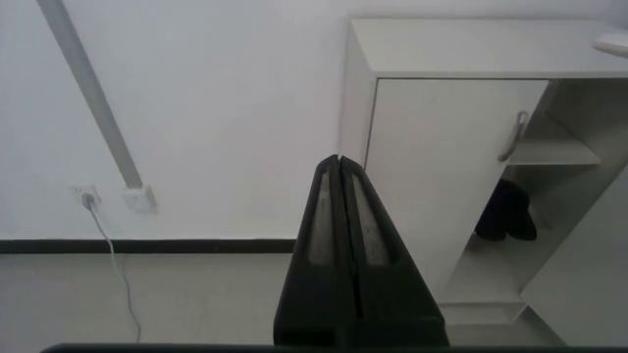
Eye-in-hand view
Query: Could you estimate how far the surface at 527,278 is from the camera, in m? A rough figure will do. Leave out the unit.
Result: 0.83
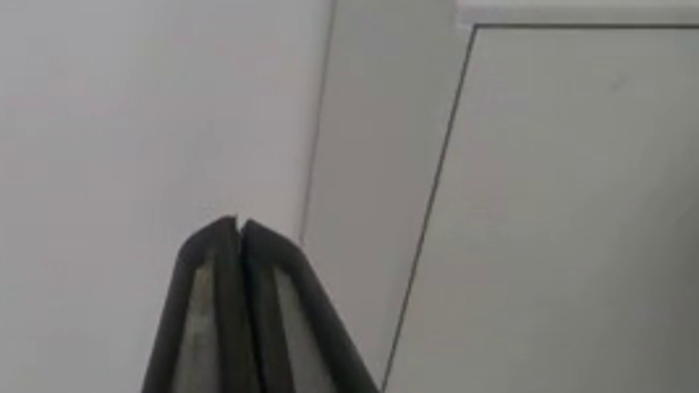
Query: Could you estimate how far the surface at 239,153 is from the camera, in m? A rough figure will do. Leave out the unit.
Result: 0.78
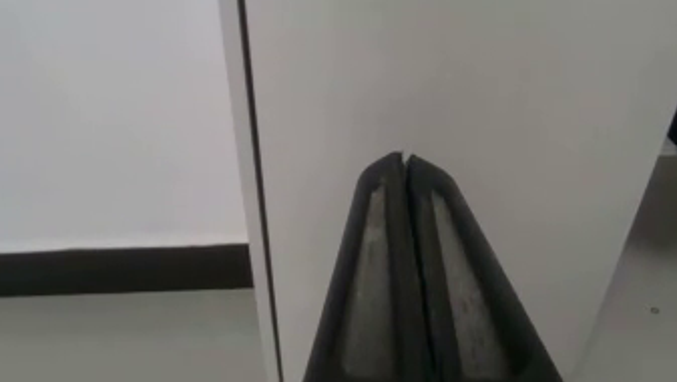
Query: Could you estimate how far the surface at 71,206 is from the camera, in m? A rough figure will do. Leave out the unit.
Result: 0.73
